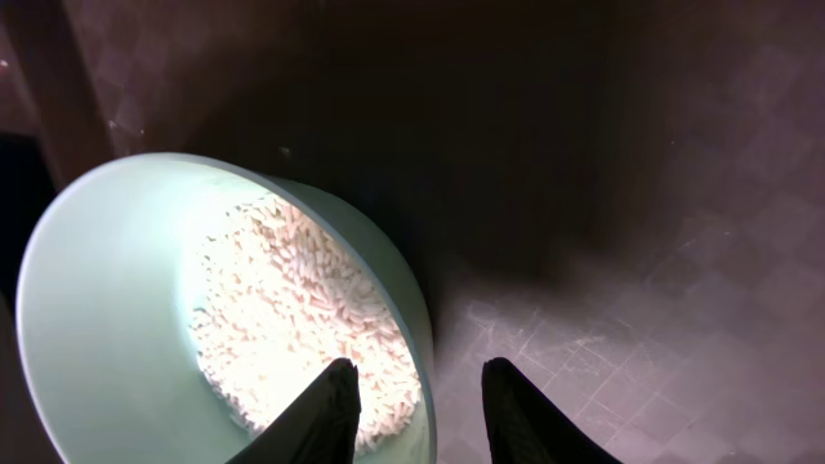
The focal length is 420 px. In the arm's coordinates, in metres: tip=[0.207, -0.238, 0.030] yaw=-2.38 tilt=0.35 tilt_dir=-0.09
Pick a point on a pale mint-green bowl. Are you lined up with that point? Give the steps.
Pale mint-green bowl: pixel (130, 407)
Where the gripper would land: (441, 319)
Error right in the picture ≈ -0.094 m
Error up in the picture ≈ -0.029 m
Picture right, in the arm's axes = (cos(yaw), sin(yaw)) = (cos(-2.38), sin(-2.38)) = (-0.724, -0.690)
Picture up, in the arm's axes = (-sin(yaw), cos(yaw)) = (0.690, -0.724)
Move = error right × picture right + error up × picture up = -0.094 × (-0.724, -0.690) + (-0.029) × (0.690, -0.724) = (0.048, 0.086) m
Target = tip + move = (0.207, -0.238) + (0.048, 0.086) = (0.255, -0.152) m
Distance to move = √(0.048² + 0.086²) = 0.098 m
Lined up (within 0.02 m)? 0.098 ≥ 0.02, so no
